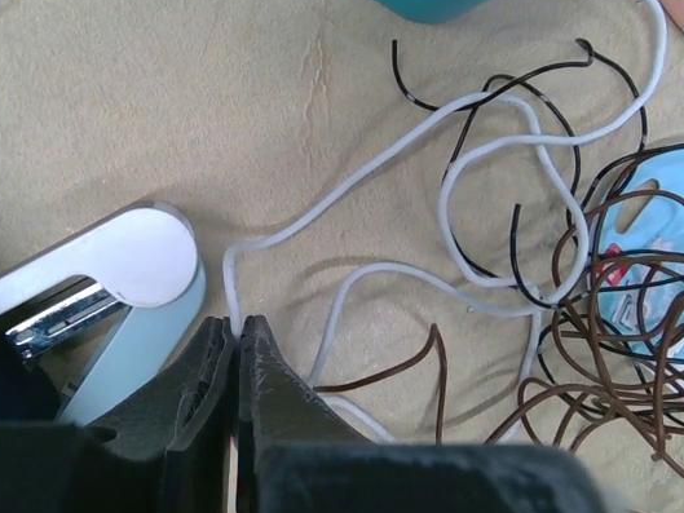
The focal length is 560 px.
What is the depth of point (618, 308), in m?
0.191
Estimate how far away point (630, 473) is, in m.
0.205
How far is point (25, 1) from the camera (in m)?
0.156
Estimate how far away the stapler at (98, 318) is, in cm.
15.0
